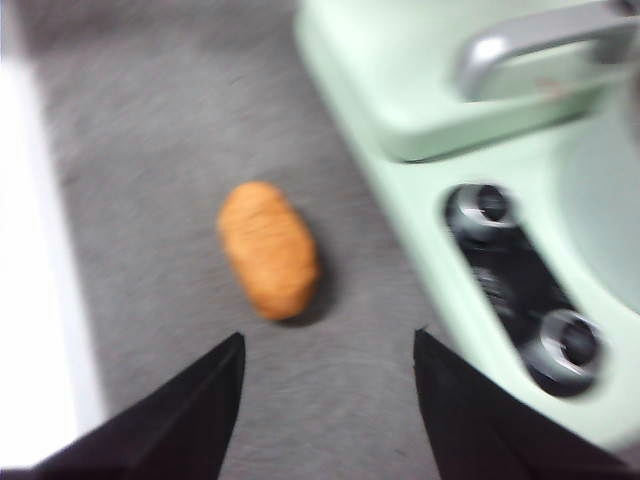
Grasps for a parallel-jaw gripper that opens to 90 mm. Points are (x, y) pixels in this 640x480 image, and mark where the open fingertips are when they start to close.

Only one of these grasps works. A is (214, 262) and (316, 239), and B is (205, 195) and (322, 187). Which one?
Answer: A

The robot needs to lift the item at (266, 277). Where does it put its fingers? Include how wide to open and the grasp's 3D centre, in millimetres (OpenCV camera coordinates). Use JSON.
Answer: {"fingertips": [[218, 278], [315, 237]], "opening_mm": 70, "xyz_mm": [-39, 12, 297]}

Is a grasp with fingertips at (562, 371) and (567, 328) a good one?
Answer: No

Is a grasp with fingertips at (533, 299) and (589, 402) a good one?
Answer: Yes

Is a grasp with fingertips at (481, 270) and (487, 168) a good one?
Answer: Yes

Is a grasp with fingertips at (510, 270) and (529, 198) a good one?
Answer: No

